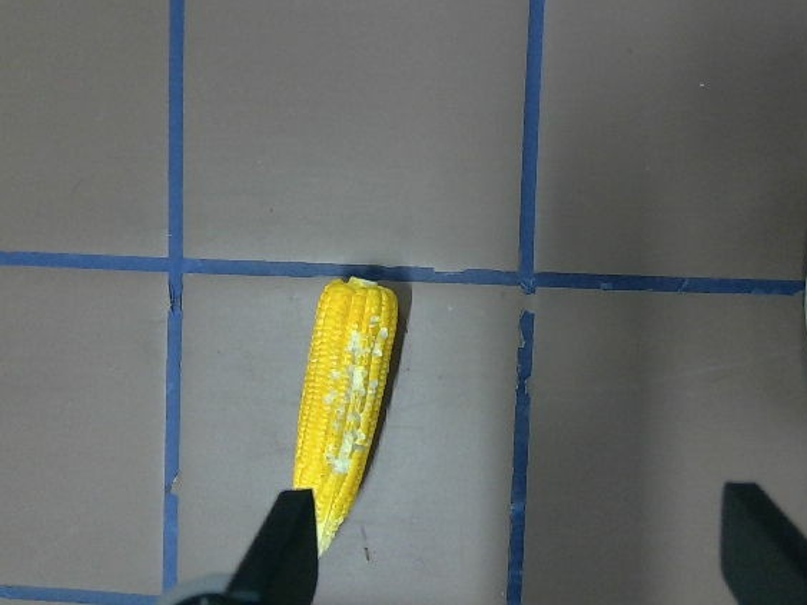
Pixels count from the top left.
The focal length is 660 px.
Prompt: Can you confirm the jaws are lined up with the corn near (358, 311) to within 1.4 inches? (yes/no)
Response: No

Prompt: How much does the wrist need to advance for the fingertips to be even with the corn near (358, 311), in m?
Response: That'd be 0.245 meters.

